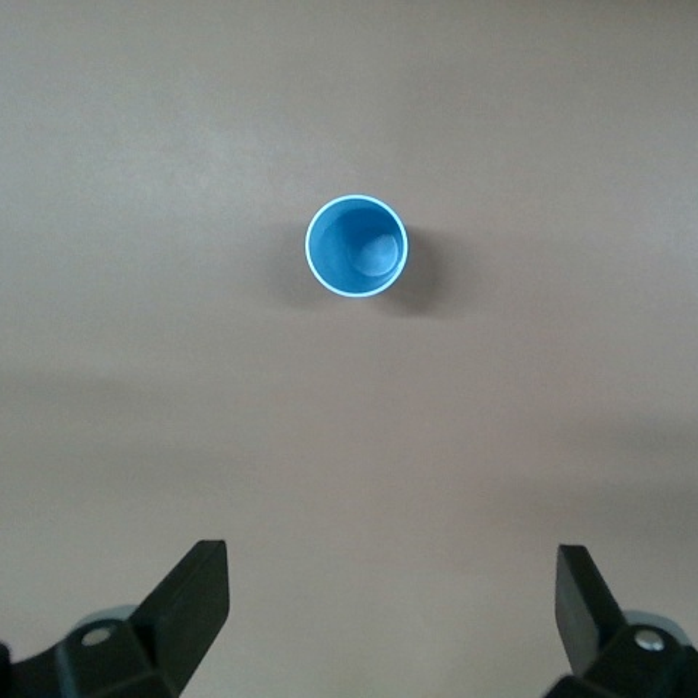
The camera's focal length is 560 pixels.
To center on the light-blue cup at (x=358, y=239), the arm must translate left.
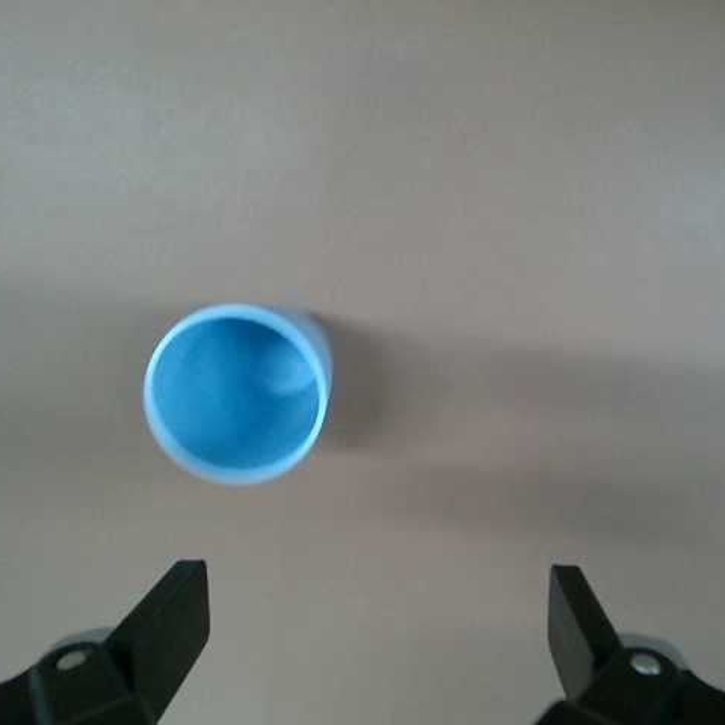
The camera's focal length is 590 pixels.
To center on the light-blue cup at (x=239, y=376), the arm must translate left.
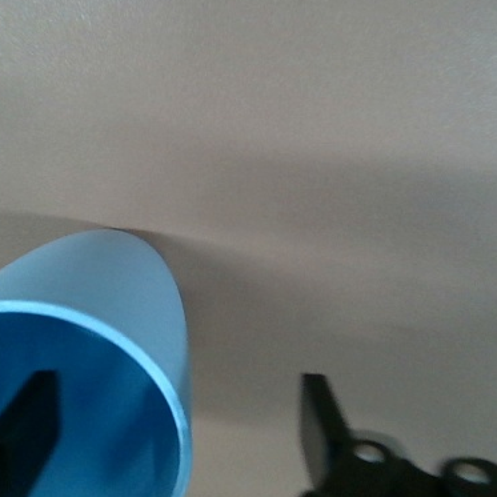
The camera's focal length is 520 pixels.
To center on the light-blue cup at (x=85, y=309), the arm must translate left.
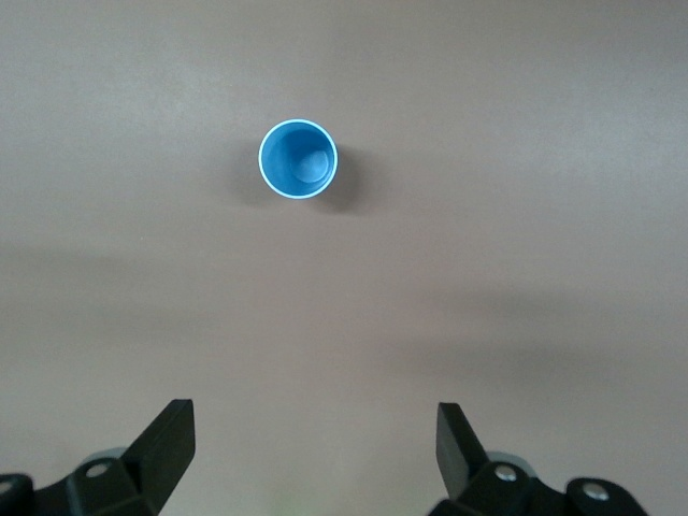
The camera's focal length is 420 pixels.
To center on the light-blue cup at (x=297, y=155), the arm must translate left.
